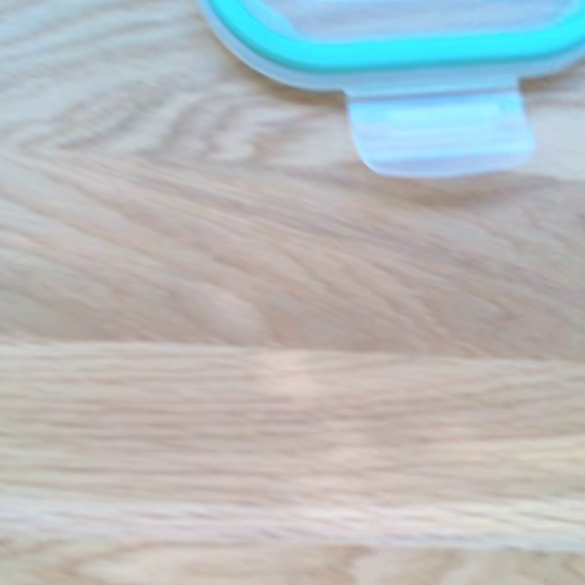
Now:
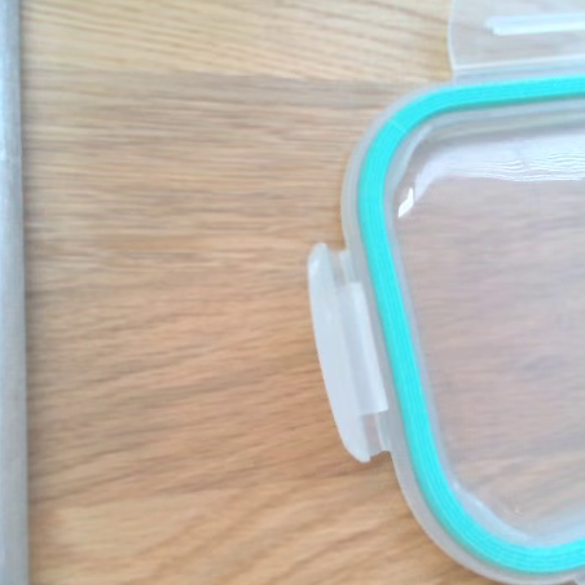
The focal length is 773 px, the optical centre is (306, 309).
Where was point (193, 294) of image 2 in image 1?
out of view
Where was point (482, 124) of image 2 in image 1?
out of view
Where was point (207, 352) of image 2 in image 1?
out of view
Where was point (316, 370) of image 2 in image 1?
out of view
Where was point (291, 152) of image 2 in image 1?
out of view
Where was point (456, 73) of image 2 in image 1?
out of view
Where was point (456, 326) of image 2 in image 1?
out of view
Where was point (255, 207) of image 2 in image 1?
out of view
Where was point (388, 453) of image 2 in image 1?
out of view
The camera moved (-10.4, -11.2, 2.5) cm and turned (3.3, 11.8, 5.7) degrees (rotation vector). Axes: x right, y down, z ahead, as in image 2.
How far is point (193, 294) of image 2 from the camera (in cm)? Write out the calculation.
In image 1: out of view, so can't triangulate
Depth ≈ 18.5 cm
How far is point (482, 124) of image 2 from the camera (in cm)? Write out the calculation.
In image 1: out of view, so can't triangulate
Depth ≈ 21.6 cm
